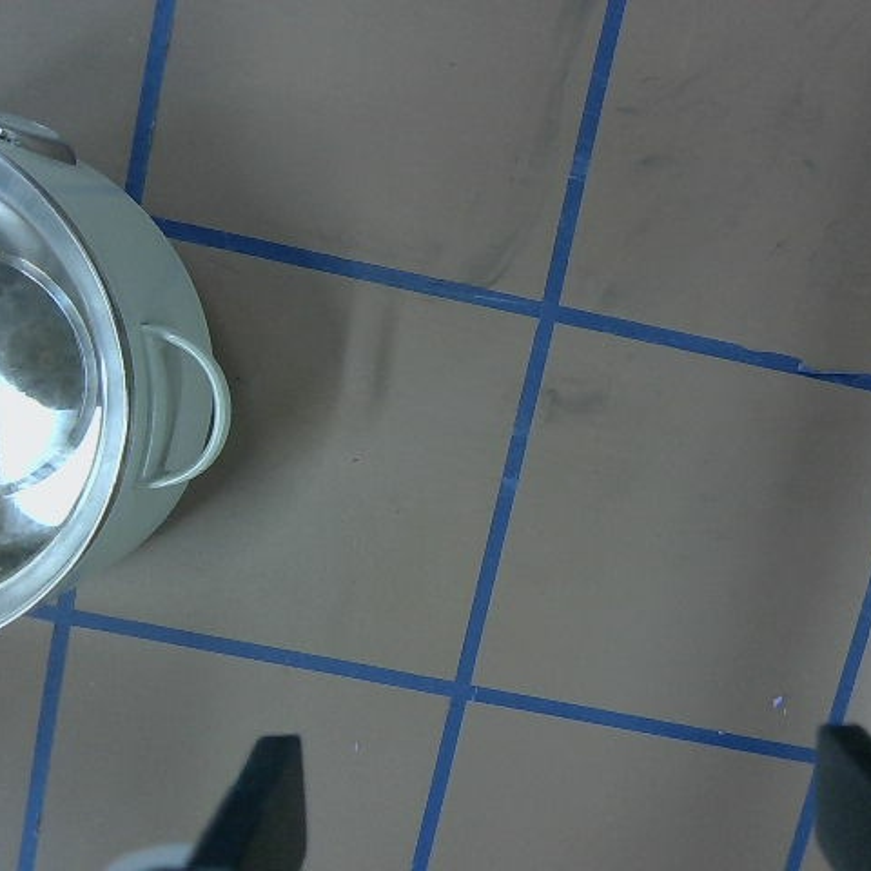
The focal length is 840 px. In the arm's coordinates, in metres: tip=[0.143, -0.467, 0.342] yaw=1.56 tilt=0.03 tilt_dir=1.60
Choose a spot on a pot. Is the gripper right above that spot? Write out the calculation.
Pot: at (151, 425)
Where the gripper would land: (493, 480)
Error right in the picture ~ -0.154 m
Error up in the picture ~ 0.045 m
Picture right, in the arm's axes = (cos(yaw), sin(yaw)) = (cos(1.56), sin(1.56)) = (0.011, 1.000)
Picture up, in the arm's axes = (-sin(yaw), cos(yaw)) = (-1.000, 0.011)
Move = error right * picture right + error up * picture up = -0.154 * (0.011, 1.000) + 0.045 * (-1.000, 0.011) = (-0.047, -0.154) m
Goal = tip + move = (0.143, -0.467) + (-0.047, -0.154) = (0.096, -0.621) m
Distance to move = sqrt((-0.047)**2 + (-0.154)**2) = 0.161 m
Lined up (within 0.02 m)? 0.161 >= 0.02, so no
